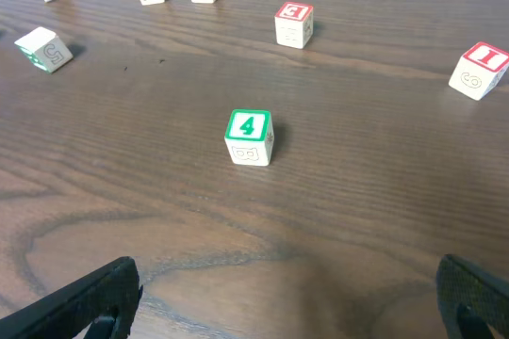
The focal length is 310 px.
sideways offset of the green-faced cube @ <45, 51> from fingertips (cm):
left: 24.3
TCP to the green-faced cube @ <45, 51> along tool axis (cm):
25.6
